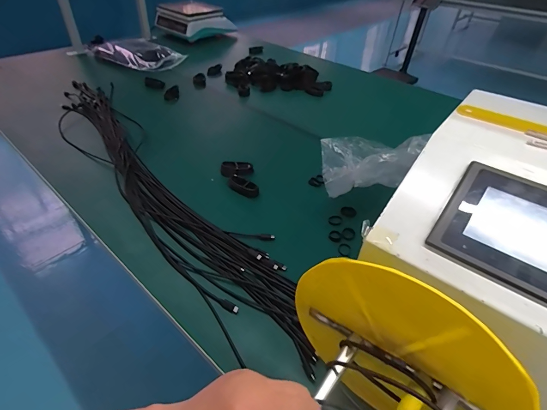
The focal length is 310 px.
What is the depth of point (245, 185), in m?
0.683
